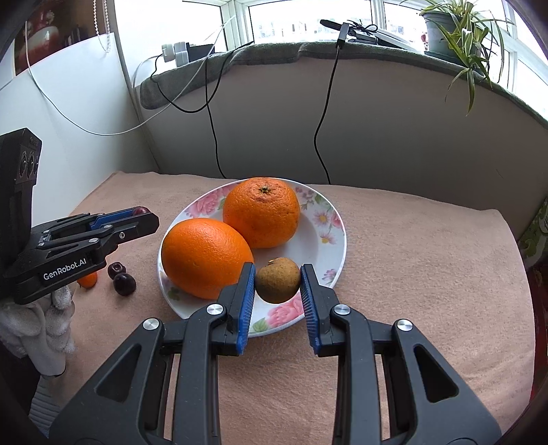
- estimated depth of the small brown fruit at pixel (x=278, y=280): 10.6 cm
- the spot at pixel (x=197, y=206) z-depth: 23.4 cm
- 3D dist the small brown fruit at pixel (x=278, y=280) to the floral white plate at pixel (x=329, y=240): 8.9 cm
- depth of the spot at pixel (x=118, y=230): 12.5 cm
- point-to-point distance the spot at pixel (x=356, y=199)–the spot at pixel (x=274, y=77): 25.0 cm
- the floral white plate at pixel (x=329, y=240) depth value: 18.1 cm
- the spot at pixel (x=241, y=234) range from camera: 17.9 cm
